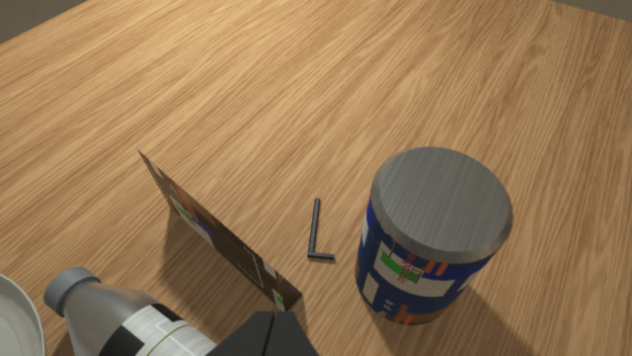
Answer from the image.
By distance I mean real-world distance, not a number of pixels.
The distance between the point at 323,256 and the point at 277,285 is 6.9 centimeters.
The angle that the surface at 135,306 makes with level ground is 37 degrees.
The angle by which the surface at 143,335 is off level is 14 degrees.
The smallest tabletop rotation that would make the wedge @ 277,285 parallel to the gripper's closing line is 40 degrees.
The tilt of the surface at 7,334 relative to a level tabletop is 0 degrees.
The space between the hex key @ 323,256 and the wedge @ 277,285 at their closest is 2.3 centimeters.
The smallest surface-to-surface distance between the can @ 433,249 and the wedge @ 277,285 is 4.0 centimeters.
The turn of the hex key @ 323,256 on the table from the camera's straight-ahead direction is 6 degrees.
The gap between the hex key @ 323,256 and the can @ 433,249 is 1.7 centimeters.
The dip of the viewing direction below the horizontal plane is 53 degrees.
